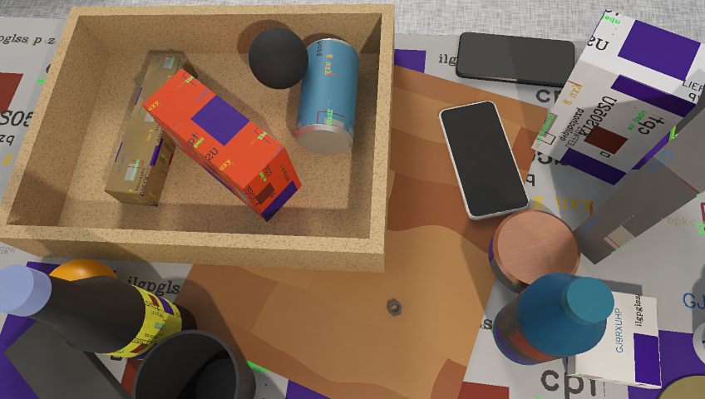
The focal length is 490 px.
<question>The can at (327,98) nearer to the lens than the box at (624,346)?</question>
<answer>no</answer>
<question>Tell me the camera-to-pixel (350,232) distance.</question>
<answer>I'd estimate 53.9 cm.</answer>
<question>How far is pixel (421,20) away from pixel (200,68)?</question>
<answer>It comes to 129.6 cm.</answer>
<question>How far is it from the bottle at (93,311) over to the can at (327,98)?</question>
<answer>About 30.6 cm apart.</answer>
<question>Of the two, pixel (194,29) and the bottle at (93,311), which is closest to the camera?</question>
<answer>The bottle at (93,311), it seems.</answer>
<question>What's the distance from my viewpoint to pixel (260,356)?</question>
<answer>That's 50.0 cm.</answer>
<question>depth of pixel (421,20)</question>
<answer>About 176.0 cm from the camera.</answer>
